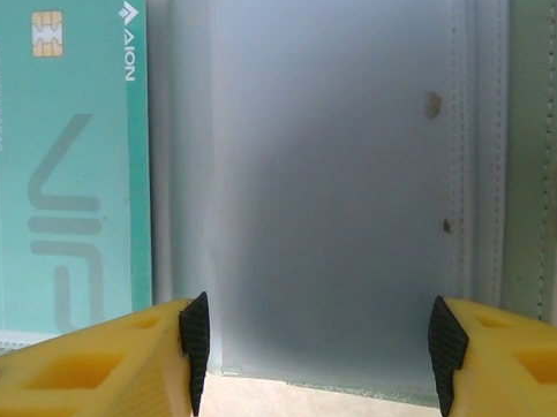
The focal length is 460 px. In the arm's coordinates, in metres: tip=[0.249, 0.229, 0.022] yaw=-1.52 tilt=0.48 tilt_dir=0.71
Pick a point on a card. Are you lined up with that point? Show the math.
Card: at (51, 148)
Spot straight below the gripper: (333, 300)
Gap right in the picture ≈ -0.071 m
Gap up in the picture ≈ 0.035 m
Picture right, in the arm's axes = (cos(yaw), sin(yaw)) = (cos(-1.52), sin(-1.52)) = (0.051, -0.999)
Picture up, in the arm's axes = (-sin(yaw), cos(yaw)) = (0.999, 0.051)
Move = gap right × picture right + gap up × picture up = -0.071 × (0.051, -0.999) + 0.035 × (0.999, 0.051) = (0.031, 0.073) m
Goal = tip + move = (0.249, 0.229) + (0.031, 0.073) = (0.280, 0.302) m
Length of the move = √(0.031² + 0.073²) = 0.079 m
Lined up (within 0.02 m)? 0.079 ≥ 0.02, so no
